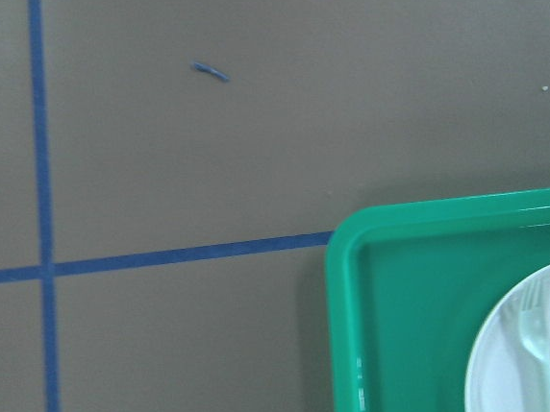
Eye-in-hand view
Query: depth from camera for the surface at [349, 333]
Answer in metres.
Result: Approximately 0.288 metres.
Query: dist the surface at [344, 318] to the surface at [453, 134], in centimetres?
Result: Looks like 15.7 centimetres.
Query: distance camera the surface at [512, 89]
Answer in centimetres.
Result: Around 32.8 centimetres.
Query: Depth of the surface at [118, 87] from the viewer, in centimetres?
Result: Roughly 33.3 centimetres from the viewpoint.
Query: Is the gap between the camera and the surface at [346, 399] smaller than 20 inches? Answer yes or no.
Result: yes
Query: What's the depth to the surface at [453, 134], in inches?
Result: Depth: 12.9 inches.
